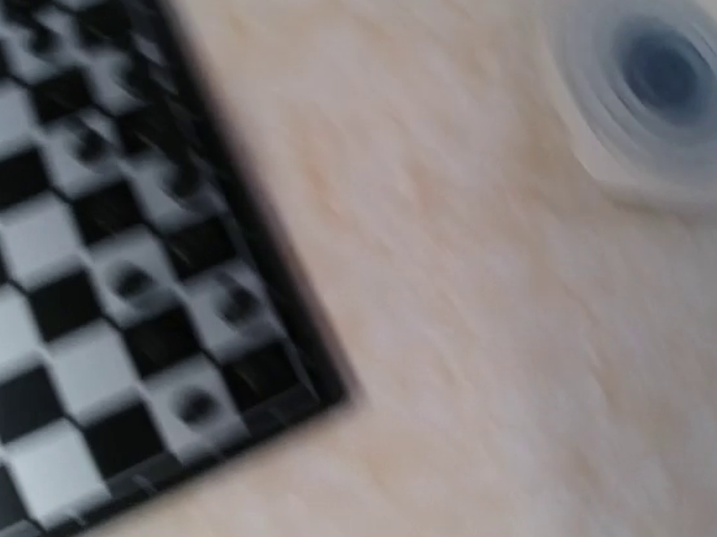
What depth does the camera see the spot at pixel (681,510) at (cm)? about 32.9 cm
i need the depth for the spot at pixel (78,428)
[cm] about 25.8 cm
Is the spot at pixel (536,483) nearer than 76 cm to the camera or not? yes
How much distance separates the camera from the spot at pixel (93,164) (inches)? about 11.1 in
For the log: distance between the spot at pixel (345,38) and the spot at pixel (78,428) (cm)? about 23.6 cm
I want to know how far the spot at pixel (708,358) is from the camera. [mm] about 353 mm
